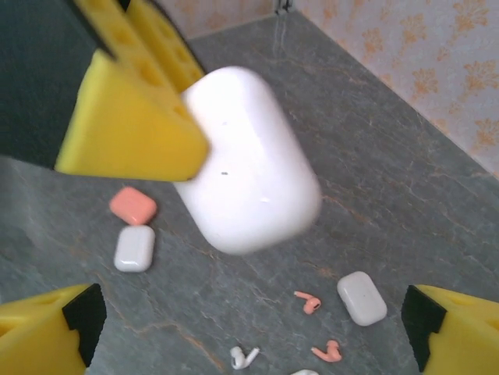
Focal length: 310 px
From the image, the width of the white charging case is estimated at 1.7 inches.
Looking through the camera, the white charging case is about 3.7 inches away.
